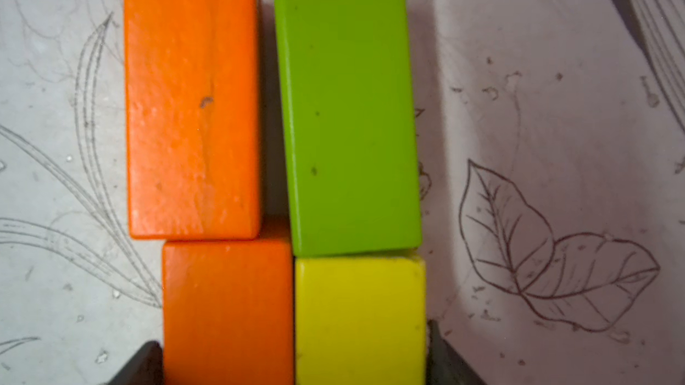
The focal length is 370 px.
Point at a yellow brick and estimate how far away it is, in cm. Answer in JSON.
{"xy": [360, 366], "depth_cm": 8.4}
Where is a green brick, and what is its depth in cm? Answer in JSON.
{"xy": [350, 108], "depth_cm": 8.3}
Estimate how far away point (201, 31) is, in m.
0.08
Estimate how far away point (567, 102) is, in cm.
11.3
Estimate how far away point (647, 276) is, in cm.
11.4
